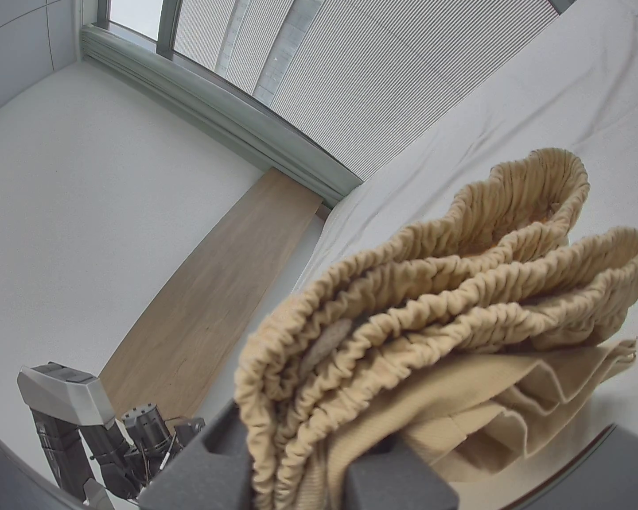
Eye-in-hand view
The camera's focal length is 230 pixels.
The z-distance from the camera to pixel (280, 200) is fifty inches.
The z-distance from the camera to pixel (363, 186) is forty-six inches.
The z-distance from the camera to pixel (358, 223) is thirty-five inches.
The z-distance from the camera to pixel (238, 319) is thirty-seven inches.
